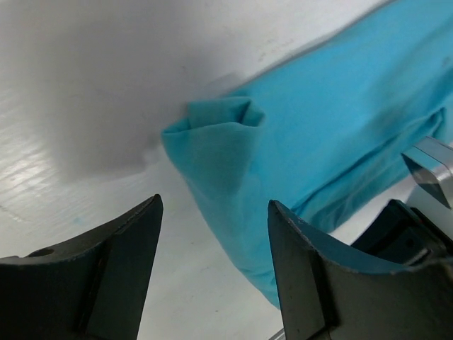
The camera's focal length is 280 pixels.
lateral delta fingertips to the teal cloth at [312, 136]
0.074 m right, roughly.
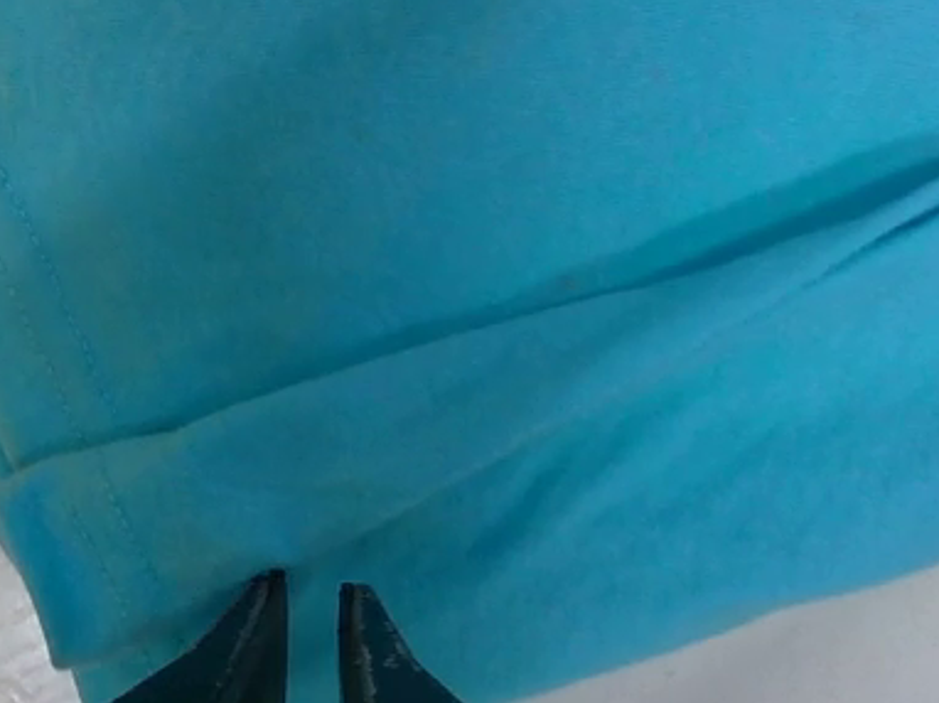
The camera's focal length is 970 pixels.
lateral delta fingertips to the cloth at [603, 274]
0.046 m right, roughly.
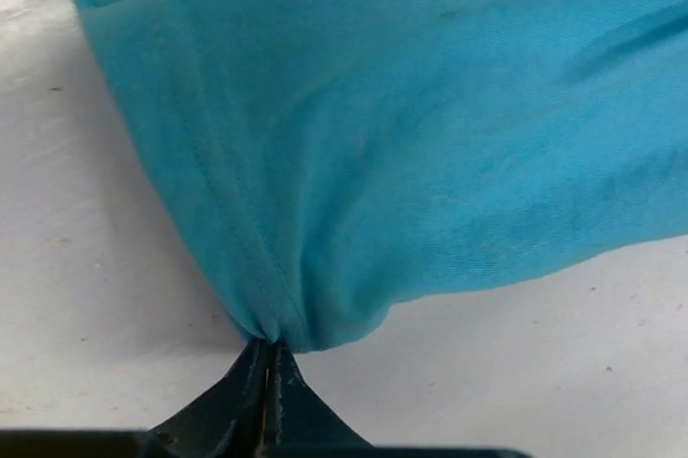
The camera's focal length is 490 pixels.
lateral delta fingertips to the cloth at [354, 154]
0.022 m right, roughly.
